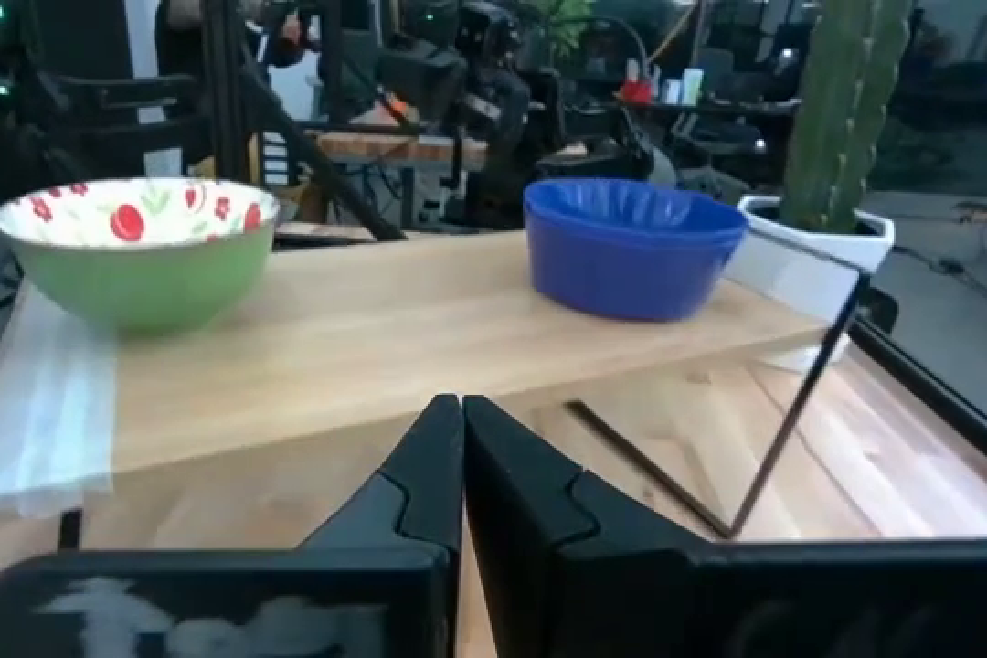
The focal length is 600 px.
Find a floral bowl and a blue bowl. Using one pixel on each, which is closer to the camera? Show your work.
Floral bowl: at (137, 247), depth ≈ 22.0 cm
Blue bowl: at (635, 240), depth ≈ 28.5 cm
Compare the depths: 22.0 < 28.5
Answer: floral bowl
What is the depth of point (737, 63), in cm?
379.9
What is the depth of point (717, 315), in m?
0.322
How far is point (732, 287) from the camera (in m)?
0.361
